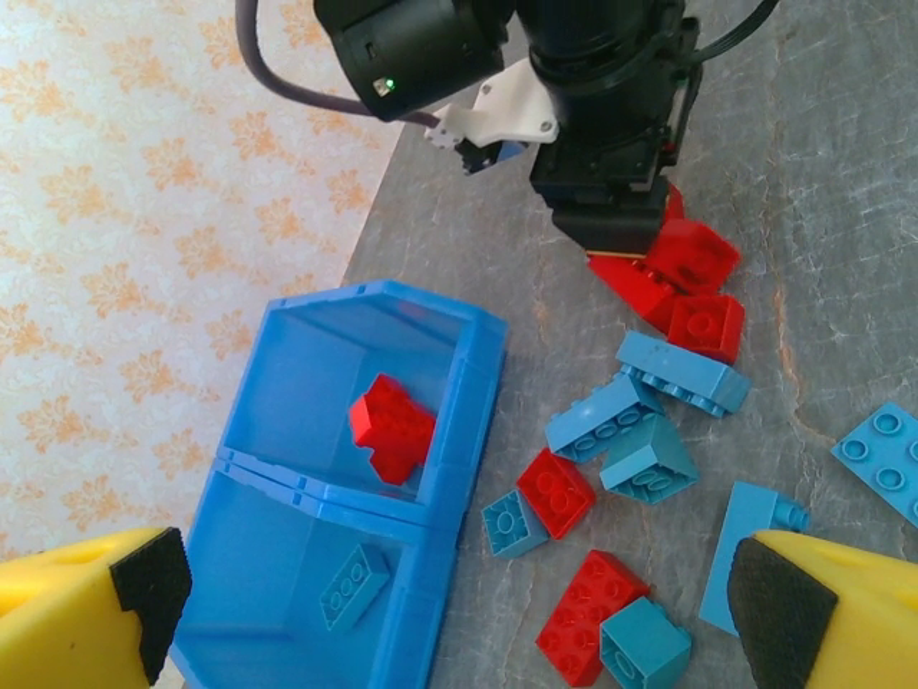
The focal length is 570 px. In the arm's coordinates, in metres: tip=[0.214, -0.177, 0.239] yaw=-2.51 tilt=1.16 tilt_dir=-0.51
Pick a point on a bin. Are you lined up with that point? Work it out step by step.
Bin: pixel (462, 415)
Going straight down, the gripper lands at: (848, 625)
Offset right in the image ~ -0.179 m
Offset up in the image ~ 0.137 m
Image right, in the arm's axes = (cos(yaw), sin(yaw)) = (cos(-2.51), sin(-2.51)) = (-0.807, -0.590)
Image up, in the arm's axes = (-sin(yaw), cos(yaw)) = (0.590, -0.807)
Move = offset right * image right + offset up * image up = -0.179 * (-0.807, -0.590) + 0.137 * (0.590, -0.807) = (0.225, -0.005) m
Target = tip + move = (0.214, -0.177) + (0.225, -0.005) = (0.439, -0.182) m
Length of the move = sqrt(0.225**2 + (-0.005)**2) = 0.225 m
Lined up (within 0.02 m)? 0.225 >= 0.02, so no
